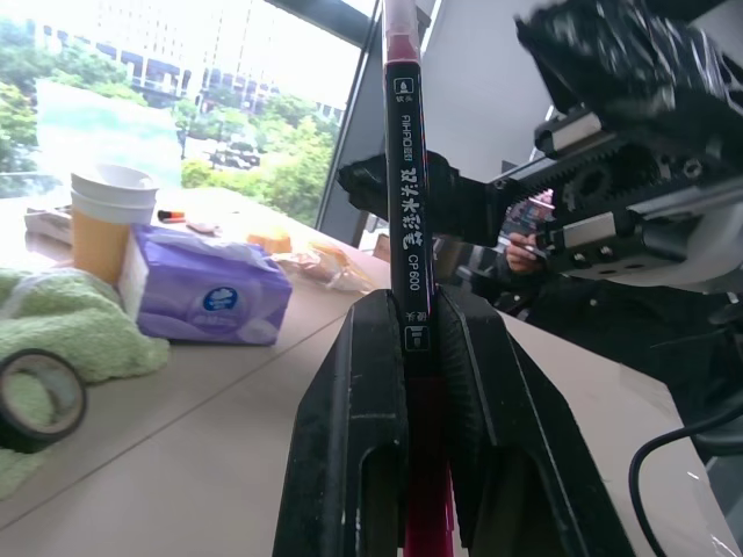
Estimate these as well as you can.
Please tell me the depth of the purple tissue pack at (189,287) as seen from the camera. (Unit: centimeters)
It's roughly 33.3cm from the lens.

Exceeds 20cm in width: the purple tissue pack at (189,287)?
no

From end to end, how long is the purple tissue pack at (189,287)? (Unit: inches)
About 5.1in, I think.

